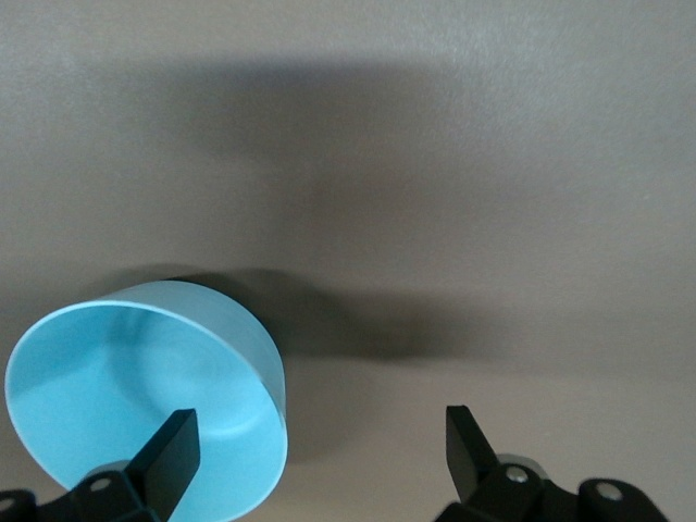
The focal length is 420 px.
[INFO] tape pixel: not in frame
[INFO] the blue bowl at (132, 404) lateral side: left
